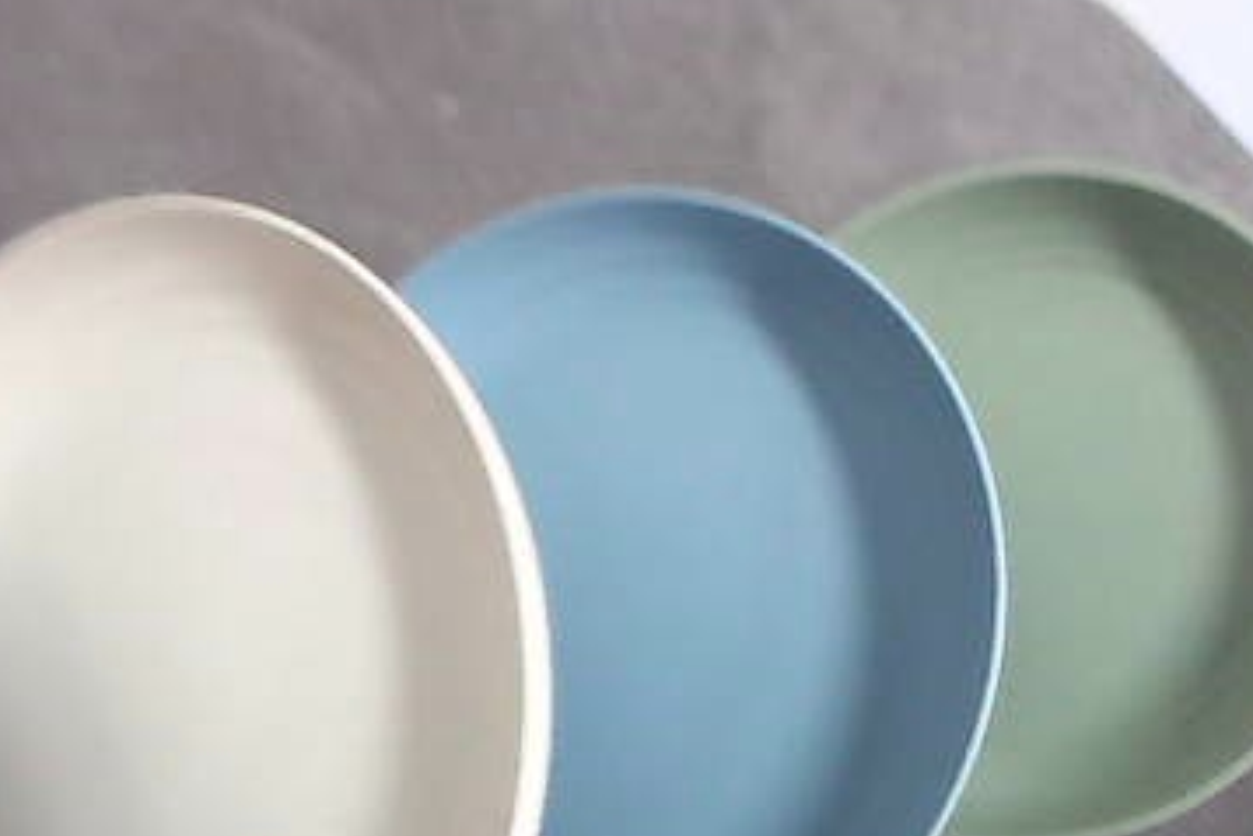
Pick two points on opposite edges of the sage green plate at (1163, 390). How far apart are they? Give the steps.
True span ≈ 18.8 cm
Edge pixels: (1074, 165), (1195, 801)
Span in the image = √((1195 − 1074)² + (801 − 165)²) = 647 px
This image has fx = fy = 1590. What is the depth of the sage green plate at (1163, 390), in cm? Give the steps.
Distance from the camera = focal length × true span / span in the image = 1590 × 18.8 / 647 = 46.2 cm
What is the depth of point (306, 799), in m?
0.292
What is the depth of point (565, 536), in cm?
41.3
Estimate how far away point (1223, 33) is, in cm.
114.7
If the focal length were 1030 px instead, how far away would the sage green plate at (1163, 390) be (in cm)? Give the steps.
Distance from the camera = focal length × true span / span in the image = 1030 × 18.8 / 647 = 29.9 cm
